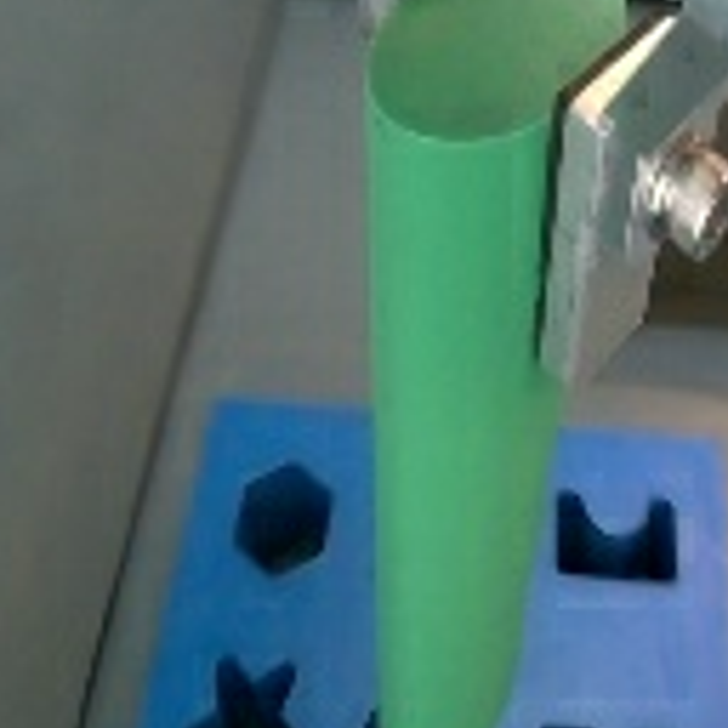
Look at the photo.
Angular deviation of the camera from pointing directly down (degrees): 41
